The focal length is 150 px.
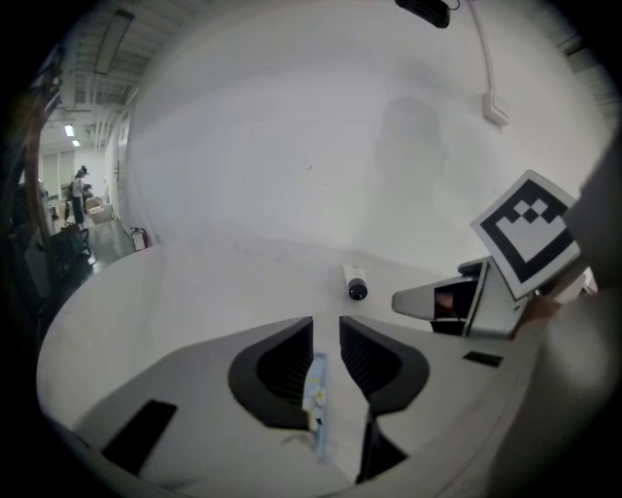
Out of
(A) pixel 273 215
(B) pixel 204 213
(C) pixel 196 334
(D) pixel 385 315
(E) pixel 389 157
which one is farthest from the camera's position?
(B) pixel 204 213

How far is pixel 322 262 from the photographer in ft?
1.10

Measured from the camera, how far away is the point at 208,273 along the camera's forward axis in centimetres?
21.4

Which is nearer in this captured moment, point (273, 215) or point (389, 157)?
point (389, 157)

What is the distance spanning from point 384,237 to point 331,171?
23.6 centimetres

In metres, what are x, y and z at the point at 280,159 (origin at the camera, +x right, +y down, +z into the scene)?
(-0.114, -0.260, 0.391)

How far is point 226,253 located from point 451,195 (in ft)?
1.93

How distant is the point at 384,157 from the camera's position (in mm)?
330

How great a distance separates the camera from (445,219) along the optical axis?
1.097 feet

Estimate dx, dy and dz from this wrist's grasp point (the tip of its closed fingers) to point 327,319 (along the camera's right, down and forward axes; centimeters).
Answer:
(0.4, 5.0, 8.2)

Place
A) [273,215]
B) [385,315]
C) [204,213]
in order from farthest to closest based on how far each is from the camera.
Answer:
[204,213] → [273,215] → [385,315]

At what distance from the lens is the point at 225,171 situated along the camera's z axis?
0.44 m

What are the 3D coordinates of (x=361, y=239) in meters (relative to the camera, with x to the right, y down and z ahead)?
(0.122, -0.018, 0.411)

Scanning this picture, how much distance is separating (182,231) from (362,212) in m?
0.86

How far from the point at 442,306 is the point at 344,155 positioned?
395 mm

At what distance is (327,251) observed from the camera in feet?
1.30

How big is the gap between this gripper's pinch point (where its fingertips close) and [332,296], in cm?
13.4

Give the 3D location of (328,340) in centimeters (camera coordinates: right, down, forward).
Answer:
(1.3, 11.7, 16.1)

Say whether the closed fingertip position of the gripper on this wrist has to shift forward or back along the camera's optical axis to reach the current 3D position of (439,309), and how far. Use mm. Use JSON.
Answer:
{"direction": "back", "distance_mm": 21}

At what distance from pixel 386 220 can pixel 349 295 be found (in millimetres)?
252

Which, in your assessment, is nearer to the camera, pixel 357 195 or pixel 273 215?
pixel 357 195

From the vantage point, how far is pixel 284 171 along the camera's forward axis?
0.40 metres

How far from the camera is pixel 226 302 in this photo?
0.582 feet

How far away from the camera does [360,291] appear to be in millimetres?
227

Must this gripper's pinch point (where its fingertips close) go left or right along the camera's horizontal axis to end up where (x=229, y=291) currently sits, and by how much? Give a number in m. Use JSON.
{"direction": "left", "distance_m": 0.142}

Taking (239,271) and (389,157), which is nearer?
(239,271)

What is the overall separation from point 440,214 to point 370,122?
1.037 ft
